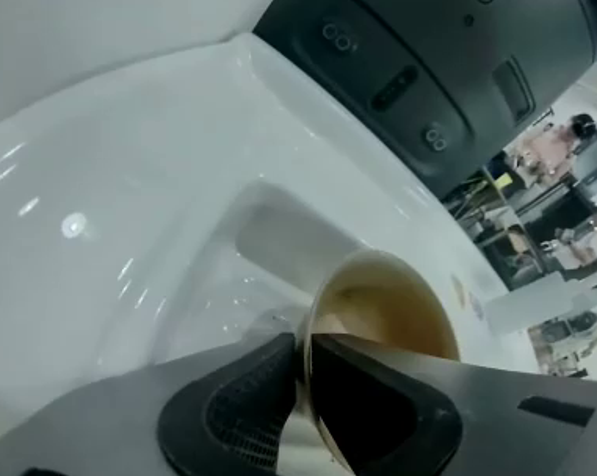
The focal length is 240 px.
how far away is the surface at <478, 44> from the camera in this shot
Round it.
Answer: 23 centimeters
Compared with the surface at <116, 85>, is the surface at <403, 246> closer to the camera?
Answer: no
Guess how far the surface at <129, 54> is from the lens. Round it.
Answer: 7 centimeters
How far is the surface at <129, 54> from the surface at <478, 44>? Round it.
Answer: 43 centimeters
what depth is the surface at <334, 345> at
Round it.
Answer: 10 centimeters
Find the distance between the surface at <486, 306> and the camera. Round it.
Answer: 27 centimeters
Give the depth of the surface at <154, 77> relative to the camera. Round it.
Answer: 8 centimeters
